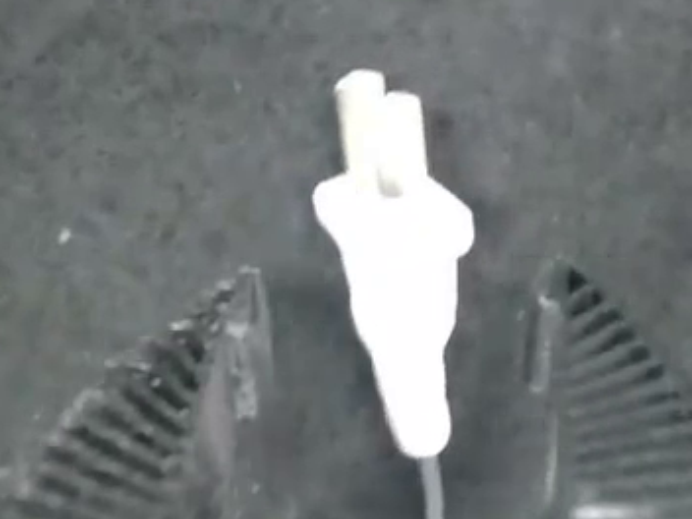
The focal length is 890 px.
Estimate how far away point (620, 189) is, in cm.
13.4
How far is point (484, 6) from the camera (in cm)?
12.2
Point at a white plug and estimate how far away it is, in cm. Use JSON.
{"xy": [402, 229], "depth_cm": 12.1}
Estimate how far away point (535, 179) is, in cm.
13.1
